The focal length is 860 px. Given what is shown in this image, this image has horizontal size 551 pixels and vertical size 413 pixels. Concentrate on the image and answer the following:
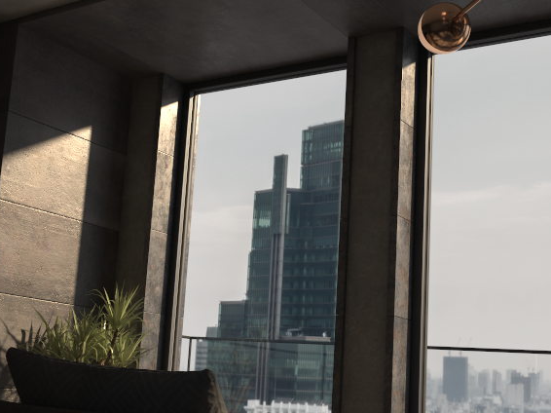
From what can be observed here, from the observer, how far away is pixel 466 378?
513 centimetres

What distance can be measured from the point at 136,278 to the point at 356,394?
6.33ft

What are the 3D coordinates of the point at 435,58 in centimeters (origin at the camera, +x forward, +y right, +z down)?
(566, 102, -95)

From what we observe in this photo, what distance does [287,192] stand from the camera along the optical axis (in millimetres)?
6030

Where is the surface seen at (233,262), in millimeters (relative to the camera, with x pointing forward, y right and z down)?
(6147, -305, 401)

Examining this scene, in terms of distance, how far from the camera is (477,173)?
5353 mm

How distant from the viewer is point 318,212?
5.87m

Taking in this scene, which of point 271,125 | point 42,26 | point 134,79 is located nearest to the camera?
point 42,26

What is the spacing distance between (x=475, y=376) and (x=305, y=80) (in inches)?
92.4

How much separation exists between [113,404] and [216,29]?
14.4 ft

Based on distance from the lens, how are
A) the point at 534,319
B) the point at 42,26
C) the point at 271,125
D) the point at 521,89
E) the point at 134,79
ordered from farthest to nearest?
the point at 134,79 → the point at 271,125 → the point at 42,26 → the point at 521,89 → the point at 534,319

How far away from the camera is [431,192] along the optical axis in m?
5.48

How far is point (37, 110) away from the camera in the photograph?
5.77 m

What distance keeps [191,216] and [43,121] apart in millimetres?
1325

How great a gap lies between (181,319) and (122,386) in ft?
15.8

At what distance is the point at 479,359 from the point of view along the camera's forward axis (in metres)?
5.11

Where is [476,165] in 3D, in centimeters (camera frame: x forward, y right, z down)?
(537, 121, -25)

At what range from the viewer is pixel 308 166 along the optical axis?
5.99m

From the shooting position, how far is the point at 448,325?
5.25 meters

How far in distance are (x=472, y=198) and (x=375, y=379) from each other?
124 centimetres

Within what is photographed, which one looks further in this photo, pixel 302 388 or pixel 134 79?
pixel 134 79

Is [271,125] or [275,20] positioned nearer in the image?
[275,20]

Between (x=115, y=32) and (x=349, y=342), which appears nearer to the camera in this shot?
(x=349, y=342)
